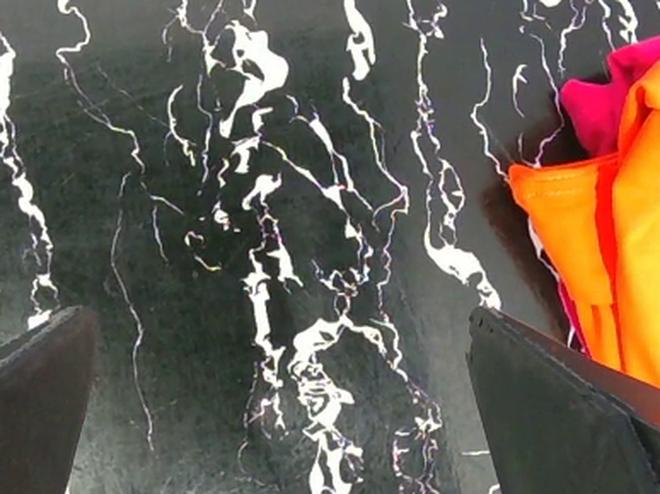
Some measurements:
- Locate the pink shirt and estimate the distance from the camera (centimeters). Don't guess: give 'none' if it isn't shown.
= (594, 104), 33.7 cm
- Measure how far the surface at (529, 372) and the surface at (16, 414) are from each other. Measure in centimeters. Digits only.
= 8.6
